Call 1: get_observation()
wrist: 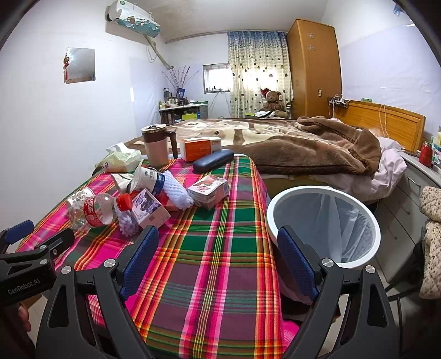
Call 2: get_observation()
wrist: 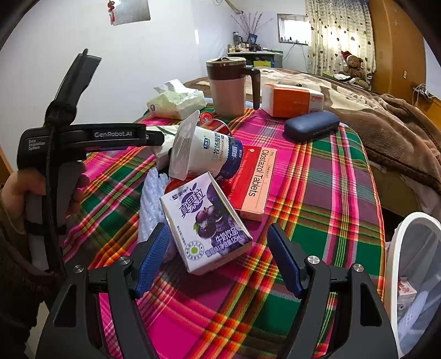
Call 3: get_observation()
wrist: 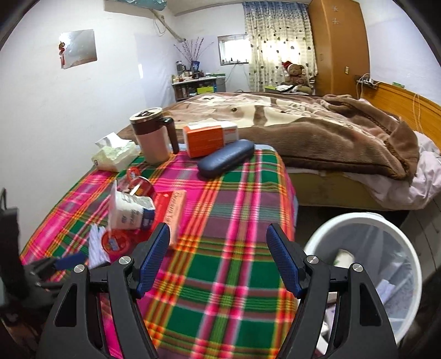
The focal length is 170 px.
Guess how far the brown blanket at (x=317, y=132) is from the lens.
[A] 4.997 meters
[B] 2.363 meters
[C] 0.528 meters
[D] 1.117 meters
[C] 0.528 meters
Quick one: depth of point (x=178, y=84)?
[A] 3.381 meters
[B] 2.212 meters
[B] 2.212 meters
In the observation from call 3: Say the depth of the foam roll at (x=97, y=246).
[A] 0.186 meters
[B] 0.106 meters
[A] 0.186 meters
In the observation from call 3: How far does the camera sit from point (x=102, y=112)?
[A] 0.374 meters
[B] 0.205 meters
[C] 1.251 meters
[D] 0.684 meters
[C] 1.251 meters
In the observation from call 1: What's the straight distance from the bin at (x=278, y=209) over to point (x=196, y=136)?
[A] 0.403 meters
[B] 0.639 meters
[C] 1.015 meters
[C] 1.015 meters
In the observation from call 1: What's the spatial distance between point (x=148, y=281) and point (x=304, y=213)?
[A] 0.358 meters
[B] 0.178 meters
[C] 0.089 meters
[A] 0.358 meters
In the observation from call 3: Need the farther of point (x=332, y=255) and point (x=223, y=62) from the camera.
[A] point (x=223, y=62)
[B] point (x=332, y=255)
[A] point (x=223, y=62)
